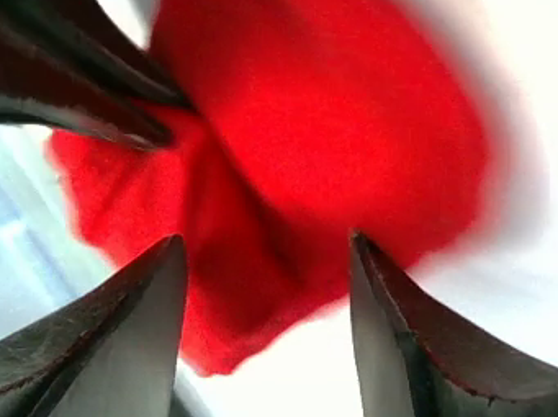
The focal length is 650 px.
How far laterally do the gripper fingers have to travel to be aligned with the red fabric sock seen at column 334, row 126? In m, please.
right: 0.015 m
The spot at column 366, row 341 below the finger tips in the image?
yes
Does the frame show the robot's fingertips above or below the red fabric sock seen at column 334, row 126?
below
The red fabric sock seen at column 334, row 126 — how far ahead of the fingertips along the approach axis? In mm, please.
13 mm
